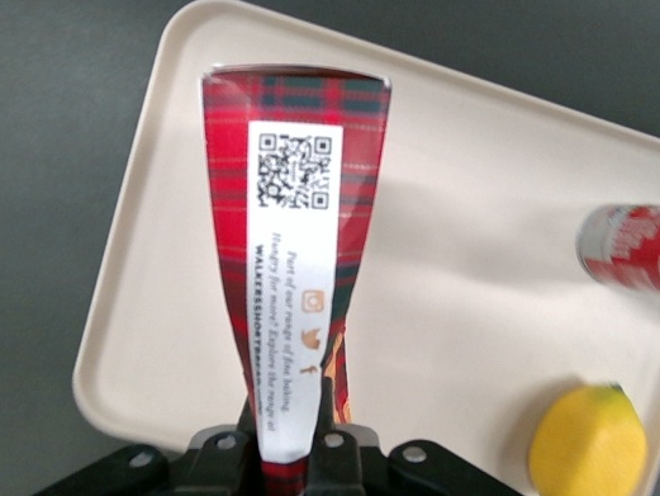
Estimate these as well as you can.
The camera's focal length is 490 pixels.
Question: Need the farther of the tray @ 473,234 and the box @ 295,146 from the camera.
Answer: the tray

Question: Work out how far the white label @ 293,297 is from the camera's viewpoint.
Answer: 4.2 inches

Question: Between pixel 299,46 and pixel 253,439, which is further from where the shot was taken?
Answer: pixel 299,46

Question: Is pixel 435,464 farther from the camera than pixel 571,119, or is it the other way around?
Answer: pixel 571,119

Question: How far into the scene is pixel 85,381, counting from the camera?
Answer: 11.8 inches

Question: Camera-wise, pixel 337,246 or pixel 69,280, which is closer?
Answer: pixel 337,246

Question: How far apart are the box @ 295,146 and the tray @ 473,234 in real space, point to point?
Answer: 9.2 inches

